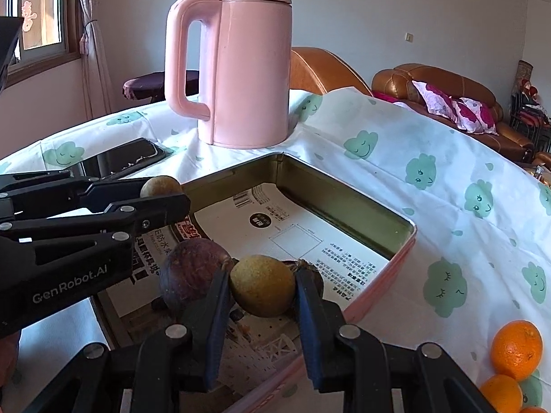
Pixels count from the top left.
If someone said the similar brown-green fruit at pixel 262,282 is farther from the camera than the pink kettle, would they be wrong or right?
Wrong
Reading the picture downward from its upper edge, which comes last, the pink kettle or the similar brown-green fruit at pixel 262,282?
The similar brown-green fruit
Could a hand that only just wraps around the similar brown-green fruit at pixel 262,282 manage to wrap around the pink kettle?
No
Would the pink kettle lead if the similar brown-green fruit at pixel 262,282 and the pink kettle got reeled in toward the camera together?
No
